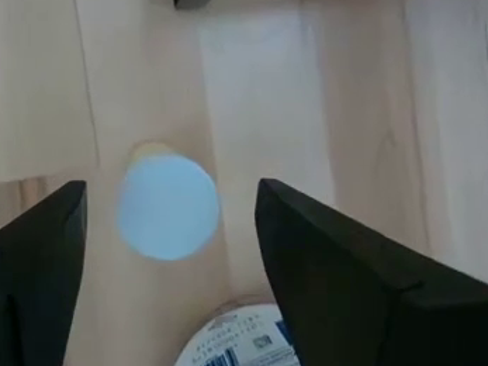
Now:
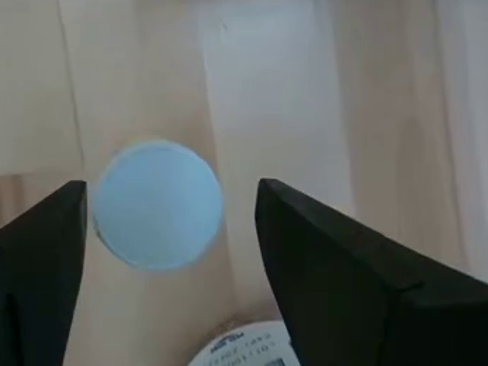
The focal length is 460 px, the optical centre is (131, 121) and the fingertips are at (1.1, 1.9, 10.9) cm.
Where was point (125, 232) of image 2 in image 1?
[137, 228]
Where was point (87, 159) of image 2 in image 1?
[102, 163]
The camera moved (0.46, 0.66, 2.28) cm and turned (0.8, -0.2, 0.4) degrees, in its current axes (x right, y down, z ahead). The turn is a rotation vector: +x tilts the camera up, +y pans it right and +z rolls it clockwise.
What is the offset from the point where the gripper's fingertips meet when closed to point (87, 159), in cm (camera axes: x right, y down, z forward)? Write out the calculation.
Same point in image 1: (102, 163)
Lens distortion: small
With the camera's turn undone = (102, 163) rotated by (-0.8, 0.2, -0.4) degrees = (104, 170)
Parallax in x = 104 - 87 = 17 px
Pixels from centre = 104 - 131 = -27 px
Depth = (focal length * move right - pixels from centre * move ahead) / parallax = (460 * 0.46 - (-27) * 2.28) / 17 = (211.6 - (-61.56)) / 17 = 273.16 / 17 = 16.1 cm
Right of the camera = (x - centre x) * depth / focal length = (87 - 131) * 16.1 / 460 = -1.5 cm
Down from the camera = (y - centre y) * depth / focal length = (159 - 121) * 16.1 / 460 = 1.3 cm
From the fingertips = (right, down, depth) - fingertips = (-1.5, 1.3, 16.1) - (1.1, 1.9, 10.9) = (-2.6, -0.6, 5.2) cm
Between the fingers? no
